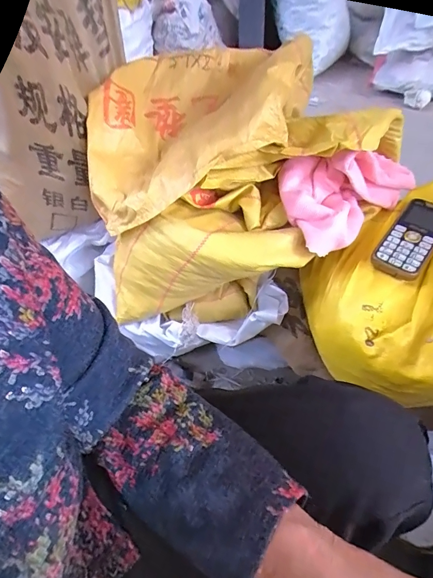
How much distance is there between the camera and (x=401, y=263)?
44.2cm

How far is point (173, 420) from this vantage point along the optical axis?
0.928ft

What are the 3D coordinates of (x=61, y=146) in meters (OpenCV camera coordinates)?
(-0.216, -0.198, 0.500)

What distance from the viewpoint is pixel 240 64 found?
0.559 meters

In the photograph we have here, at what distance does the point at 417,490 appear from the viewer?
266 millimetres

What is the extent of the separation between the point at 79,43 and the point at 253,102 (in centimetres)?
29.1

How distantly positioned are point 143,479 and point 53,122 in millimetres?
440

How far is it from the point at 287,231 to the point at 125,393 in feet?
0.954

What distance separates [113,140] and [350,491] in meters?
0.497

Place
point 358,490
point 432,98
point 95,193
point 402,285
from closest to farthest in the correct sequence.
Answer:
point 358,490 → point 402,285 → point 95,193 → point 432,98

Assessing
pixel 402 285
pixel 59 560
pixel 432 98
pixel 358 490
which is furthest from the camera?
pixel 432 98

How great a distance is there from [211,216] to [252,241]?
0.241 ft

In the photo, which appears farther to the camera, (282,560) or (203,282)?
(203,282)

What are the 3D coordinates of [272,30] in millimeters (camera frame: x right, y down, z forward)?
(203, -933, 1297)

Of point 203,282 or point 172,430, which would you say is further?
point 203,282

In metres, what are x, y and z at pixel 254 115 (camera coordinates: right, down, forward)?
(0.042, -0.191, 0.394)

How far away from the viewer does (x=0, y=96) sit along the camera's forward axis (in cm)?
43.1

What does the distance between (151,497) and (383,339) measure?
306mm

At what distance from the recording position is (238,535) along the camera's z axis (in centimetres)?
23.5

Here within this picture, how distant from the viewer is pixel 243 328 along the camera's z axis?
22.19 inches

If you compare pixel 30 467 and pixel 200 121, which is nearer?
pixel 30 467

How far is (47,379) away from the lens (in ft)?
0.745

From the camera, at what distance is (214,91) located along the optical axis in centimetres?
55.9
